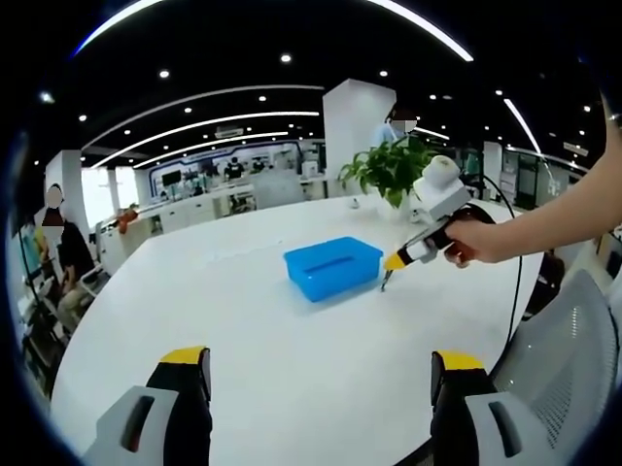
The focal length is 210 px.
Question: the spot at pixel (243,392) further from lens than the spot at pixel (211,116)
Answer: nope

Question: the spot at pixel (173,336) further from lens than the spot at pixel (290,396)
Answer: yep

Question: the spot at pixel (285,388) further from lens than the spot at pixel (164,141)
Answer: nope

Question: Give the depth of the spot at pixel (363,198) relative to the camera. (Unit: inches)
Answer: about 47.6 inches

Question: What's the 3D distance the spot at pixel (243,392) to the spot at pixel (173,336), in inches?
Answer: about 7.0 inches

